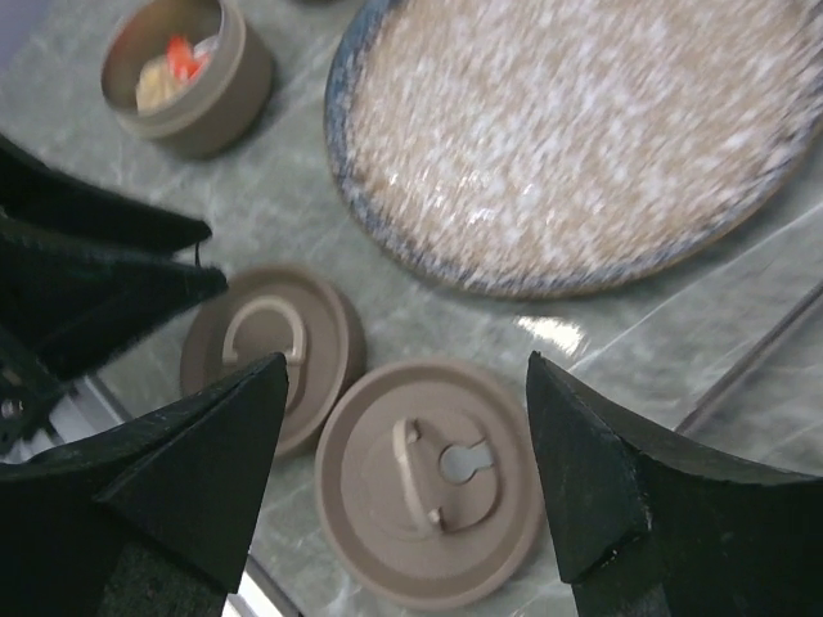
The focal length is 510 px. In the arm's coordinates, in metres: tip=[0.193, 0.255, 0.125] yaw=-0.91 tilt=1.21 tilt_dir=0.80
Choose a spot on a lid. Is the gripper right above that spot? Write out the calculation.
Lid: pixel (450, 450)
Where the gripper would land: (488, 406)
Error right in the picture ≈ -0.018 m
Error up in the picture ≈ -0.020 m
Picture right, in the arm's axes = (cos(yaw), sin(yaw)) = (cos(-0.91), sin(-0.91)) = (0.614, -0.790)
Picture up, in the arm's axes = (-sin(yaw), cos(yaw)) = (0.790, 0.614)
Move = error right × picture right + error up × picture up = -0.018 × (0.614, -0.790) + (-0.020) × (0.790, 0.614) = (-0.027, 0.002) m
Target = tip + move = (0.193, 0.255) + (-0.027, 0.002) = (0.166, 0.257) m
Distance to move = √((-0.027)² + 0.002²) = 0.027 m
Lined up (within 0.02 m)? 0.027 ≥ 0.02, so no
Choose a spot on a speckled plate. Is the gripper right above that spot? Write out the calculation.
Speckled plate: pixel (790, 144)
Where the gripper would land: (488, 406)
Error right in the picture ≈ 0.142 m
Error up in the picture ≈ 0.109 m
Picture right, in the arm's axes = (cos(yaw), sin(yaw)) = (cos(-0.91), sin(-0.91)) = (0.614, -0.790)
Picture up, in the arm's axes = (-sin(yaw), cos(yaw)) = (0.790, 0.614)
Move = error right × picture right + error up × picture up = 0.142 × (0.614, -0.790) + 0.109 × (0.790, 0.614) = (0.173, -0.045) m
Target = tip + move = (0.193, 0.255) + (0.173, -0.045) = (0.366, 0.210) m
Distance to move = √(0.173² + (-0.045)²) = 0.179 m
Lined up (within 0.02 m)? 0.179 ≥ 0.02, so no
